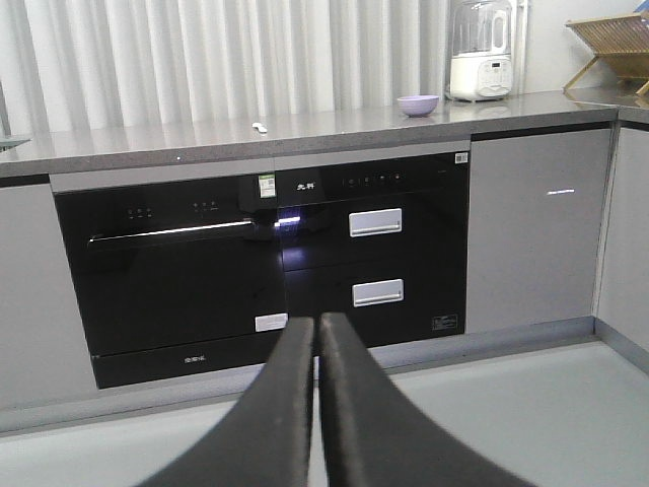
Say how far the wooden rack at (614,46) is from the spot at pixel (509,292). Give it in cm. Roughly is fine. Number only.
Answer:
103
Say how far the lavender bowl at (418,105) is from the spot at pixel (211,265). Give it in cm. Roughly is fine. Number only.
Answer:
82
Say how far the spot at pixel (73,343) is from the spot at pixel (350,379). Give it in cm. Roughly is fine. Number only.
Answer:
151
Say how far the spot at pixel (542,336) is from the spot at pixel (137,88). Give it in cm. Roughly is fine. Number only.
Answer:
173
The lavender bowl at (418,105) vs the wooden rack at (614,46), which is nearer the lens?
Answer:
lavender bowl
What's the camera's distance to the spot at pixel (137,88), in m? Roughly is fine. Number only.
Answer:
1.94
